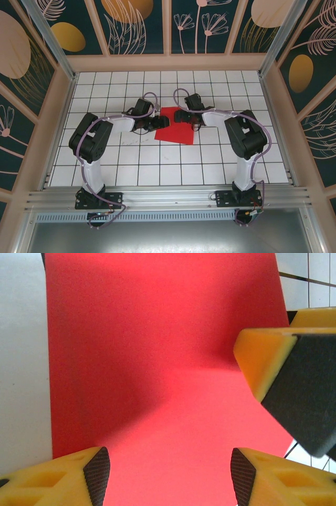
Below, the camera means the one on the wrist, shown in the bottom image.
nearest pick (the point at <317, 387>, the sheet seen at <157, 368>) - The point at <317, 387>
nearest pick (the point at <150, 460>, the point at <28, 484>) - The point at <28, 484>
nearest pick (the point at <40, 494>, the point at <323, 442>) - The point at <40, 494>
